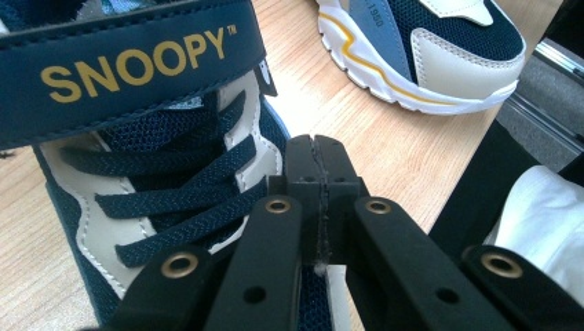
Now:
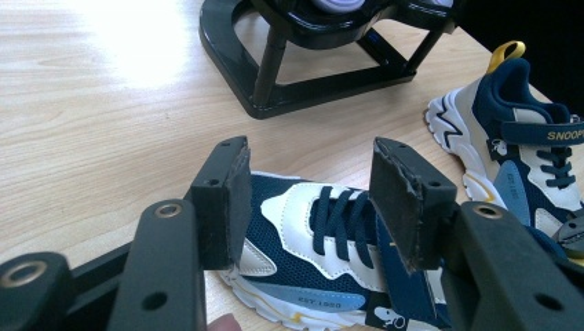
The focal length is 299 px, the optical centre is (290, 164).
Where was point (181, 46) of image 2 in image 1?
out of view
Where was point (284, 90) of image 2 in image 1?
out of view
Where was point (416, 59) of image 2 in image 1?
out of view
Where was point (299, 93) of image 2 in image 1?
out of view
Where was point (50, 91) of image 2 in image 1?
out of view
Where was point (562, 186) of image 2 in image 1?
out of view
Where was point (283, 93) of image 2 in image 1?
out of view
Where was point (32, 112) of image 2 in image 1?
out of view
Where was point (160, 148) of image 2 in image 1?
out of view
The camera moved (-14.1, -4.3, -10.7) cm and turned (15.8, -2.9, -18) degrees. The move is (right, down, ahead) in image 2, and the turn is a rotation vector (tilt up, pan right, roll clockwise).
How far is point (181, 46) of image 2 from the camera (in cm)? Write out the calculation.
Same point in image 1: out of view, so can't triangulate
Depth by eye: about 32.1 cm
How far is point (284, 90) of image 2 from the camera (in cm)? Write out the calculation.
Same point in image 1: out of view, so can't triangulate
Depth by eye: about 30.8 cm
